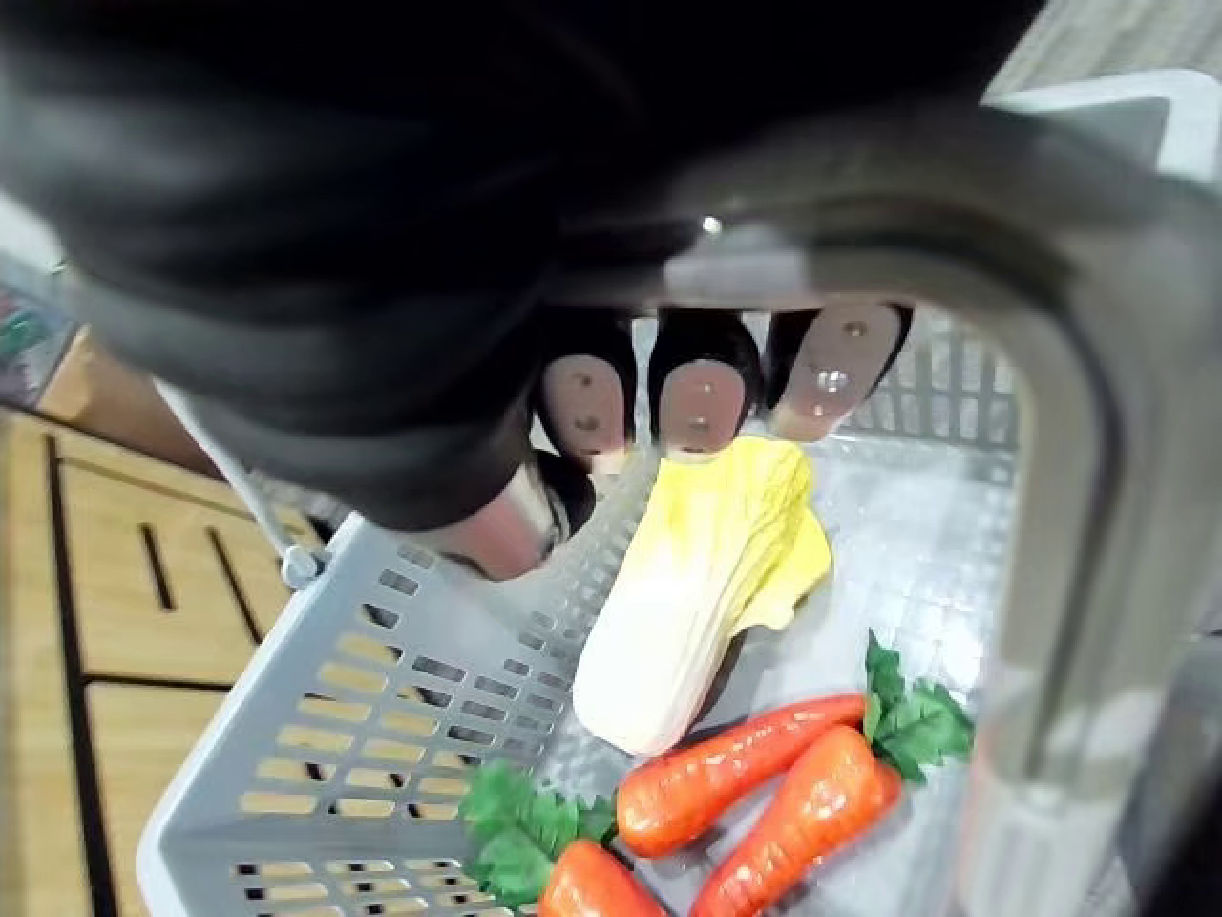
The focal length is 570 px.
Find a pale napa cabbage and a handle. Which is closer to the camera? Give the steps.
Pale napa cabbage: pixel (728, 549), depth ≈ 28.9 cm
Handle: pixel (995, 218), depth ≈ 5.0 cm
Depths: 5.0 < 28.9
Closer to the camera: handle
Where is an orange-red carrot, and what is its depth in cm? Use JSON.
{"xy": [676, 793], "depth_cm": 27.3}
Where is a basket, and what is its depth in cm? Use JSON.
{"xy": [405, 673], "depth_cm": 26.6}
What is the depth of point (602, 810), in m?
0.30
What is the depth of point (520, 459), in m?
0.08
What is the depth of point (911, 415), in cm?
29.5
